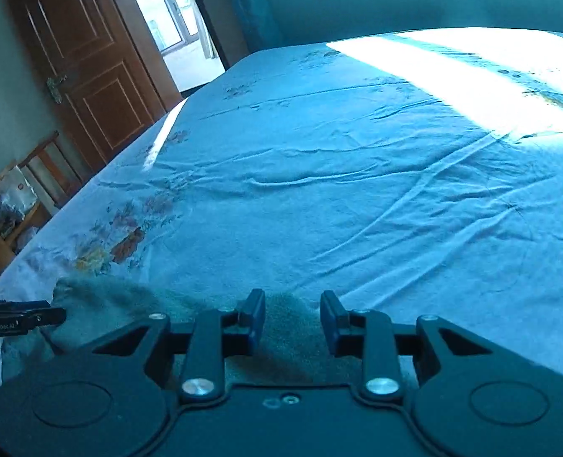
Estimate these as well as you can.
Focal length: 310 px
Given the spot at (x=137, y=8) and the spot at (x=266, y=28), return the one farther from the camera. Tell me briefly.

The spot at (x=137, y=8) is farther.

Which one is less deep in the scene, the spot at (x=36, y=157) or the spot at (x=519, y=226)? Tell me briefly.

The nearer one is the spot at (x=519, y=226).

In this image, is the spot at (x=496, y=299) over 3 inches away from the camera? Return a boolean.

True

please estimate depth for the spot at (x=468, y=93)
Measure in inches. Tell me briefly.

The depth is 14.5 inches.

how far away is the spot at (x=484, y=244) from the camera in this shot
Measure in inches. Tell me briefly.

7.9 inches or so.

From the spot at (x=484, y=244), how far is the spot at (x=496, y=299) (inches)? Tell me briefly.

About 2.0 inches apart.

